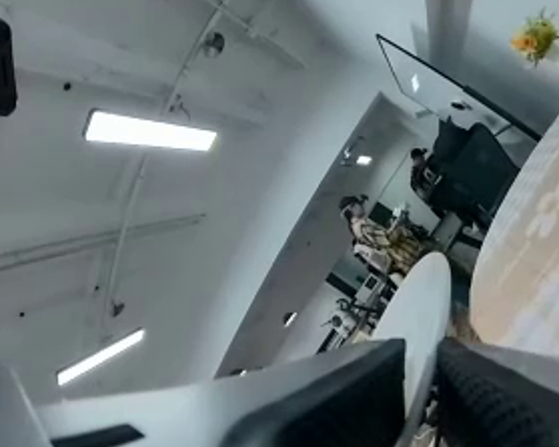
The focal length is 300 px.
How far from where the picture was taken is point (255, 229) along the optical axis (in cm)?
401.9

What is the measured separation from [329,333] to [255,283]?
4.364 ft

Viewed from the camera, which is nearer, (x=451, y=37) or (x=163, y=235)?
(x=451, y=37)

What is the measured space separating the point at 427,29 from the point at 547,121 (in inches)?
42.48

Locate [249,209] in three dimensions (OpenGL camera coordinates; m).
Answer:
(-0.377, 0.172, -4.007)

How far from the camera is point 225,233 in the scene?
4.213 meters

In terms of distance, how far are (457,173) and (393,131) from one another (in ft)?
8.249

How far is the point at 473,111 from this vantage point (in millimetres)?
1388

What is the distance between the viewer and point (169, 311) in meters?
4.861

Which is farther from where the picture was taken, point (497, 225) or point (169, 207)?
point (169, 207)

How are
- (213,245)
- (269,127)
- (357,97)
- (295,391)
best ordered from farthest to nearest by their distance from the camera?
(213,245) → (269,127) → (357,97) → (295,391)

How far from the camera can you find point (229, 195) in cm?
409.1

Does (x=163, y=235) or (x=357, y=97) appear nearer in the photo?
(x=357, y=97)

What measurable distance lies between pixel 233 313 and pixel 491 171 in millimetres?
3852

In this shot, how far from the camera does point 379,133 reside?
3.996 m

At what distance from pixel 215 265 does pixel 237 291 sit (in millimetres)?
451

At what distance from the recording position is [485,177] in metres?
1.409

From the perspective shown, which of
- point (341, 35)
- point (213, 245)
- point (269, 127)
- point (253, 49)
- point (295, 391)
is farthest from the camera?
point (213, 245)

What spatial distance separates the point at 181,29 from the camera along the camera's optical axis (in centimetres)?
210.4

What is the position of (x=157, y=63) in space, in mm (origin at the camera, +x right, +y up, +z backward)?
(-980, 1123, -2202)

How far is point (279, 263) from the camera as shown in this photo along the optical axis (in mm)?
4113

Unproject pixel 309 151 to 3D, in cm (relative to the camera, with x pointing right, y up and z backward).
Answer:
(32.1, 83.8, -354.5)

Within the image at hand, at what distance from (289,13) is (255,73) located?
0.736 meters
